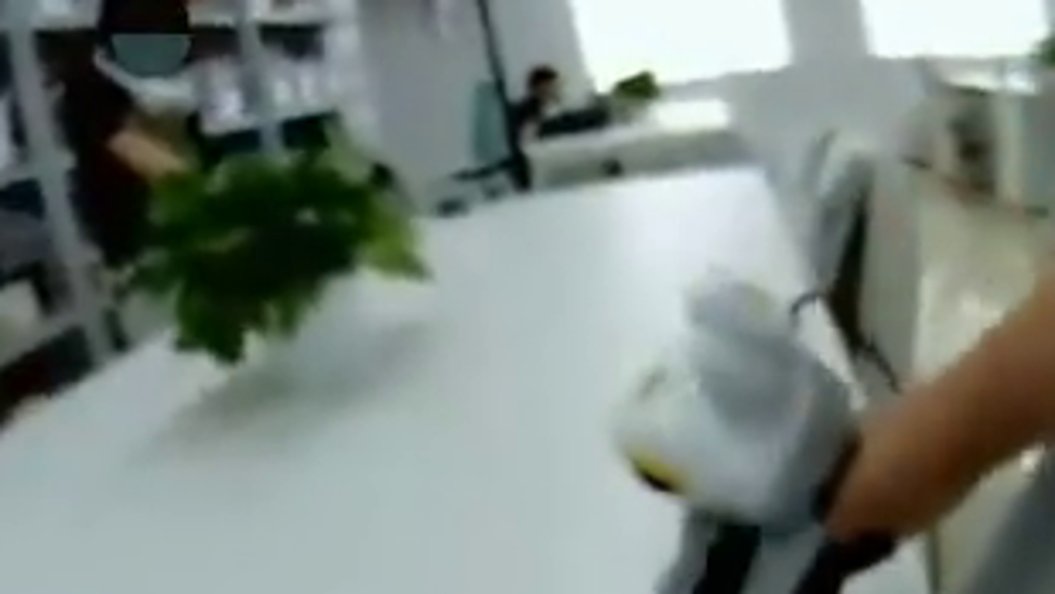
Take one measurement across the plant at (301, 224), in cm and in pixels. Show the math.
Actual size ≈ 30.9 cm
Opposite edges: (154, 293), (389, 184)
Size in the image = √((389 - 154)² + (293 - 184)²) = 259 px
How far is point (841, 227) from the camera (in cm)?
91.6
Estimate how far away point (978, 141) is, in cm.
332.6
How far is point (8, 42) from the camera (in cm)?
205.1
